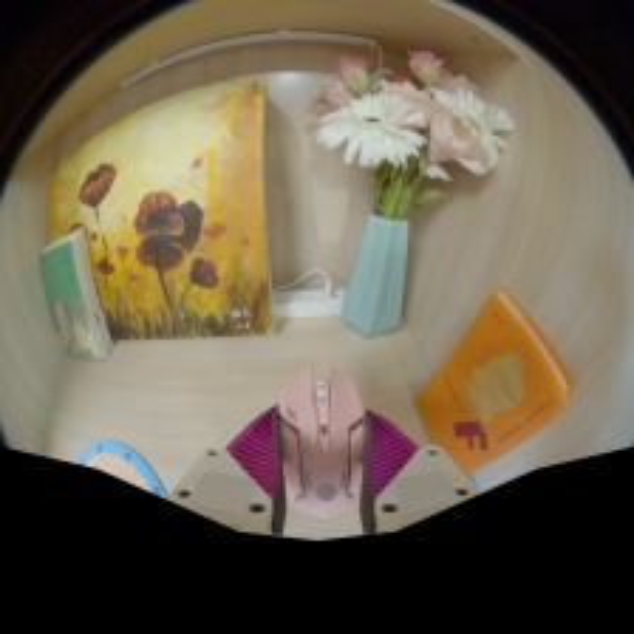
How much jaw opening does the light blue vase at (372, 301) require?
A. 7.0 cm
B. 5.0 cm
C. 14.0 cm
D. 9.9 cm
A.
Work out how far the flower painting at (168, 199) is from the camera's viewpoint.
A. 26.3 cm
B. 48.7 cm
A.
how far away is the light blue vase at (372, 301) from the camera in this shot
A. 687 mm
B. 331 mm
B.
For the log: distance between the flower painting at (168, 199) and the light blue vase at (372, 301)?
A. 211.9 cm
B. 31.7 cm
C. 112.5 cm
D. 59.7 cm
B.
